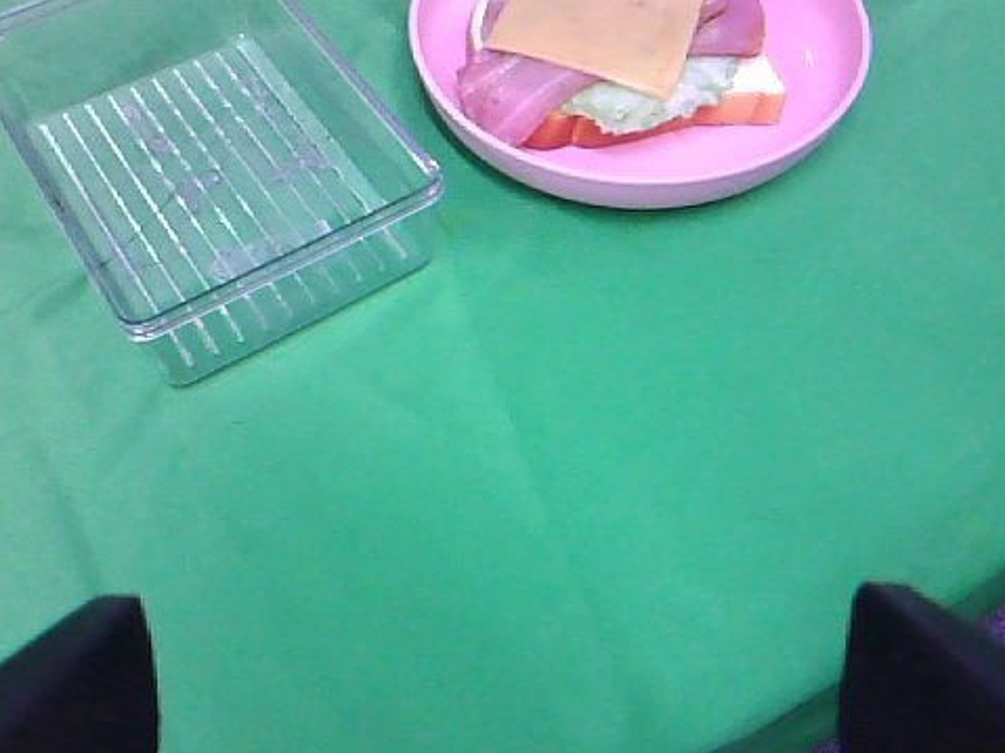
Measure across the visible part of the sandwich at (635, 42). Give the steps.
Physical span ≈ 13.3 cm
Opposite edges: (469, 49), (763, 37)
Span in pixels = √((763 − 469)² + (49 − 37)²) = 294 px
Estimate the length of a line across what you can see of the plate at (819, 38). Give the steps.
Physical span ≈ 19.9 cm
Opposite edges: (418, 71), (865, 71)
Span in pixels = 865 − 418 = 447 px
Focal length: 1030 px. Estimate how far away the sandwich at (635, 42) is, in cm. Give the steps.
Depth = focal length × physical span / span in pixels = 1030 × 13.3 / 294 = 46.6 cm
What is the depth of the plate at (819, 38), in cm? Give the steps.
Depth = focal length × physical span / span in pixels = 1030 × 19.9 / 447 = 45.9 cm
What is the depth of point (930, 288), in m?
0.436
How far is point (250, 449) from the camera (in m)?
0.395
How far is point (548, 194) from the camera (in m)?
0.463
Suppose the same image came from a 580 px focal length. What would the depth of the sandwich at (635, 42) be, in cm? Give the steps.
Depth = focal length × physical span / span in pixels = 580 × 13.3 / 294 = 26.2 cm
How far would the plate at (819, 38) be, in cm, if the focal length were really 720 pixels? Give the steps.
Depth = focal length × physical span / span in pixels = 720 × 19.9 / 447 = 32.1 cm
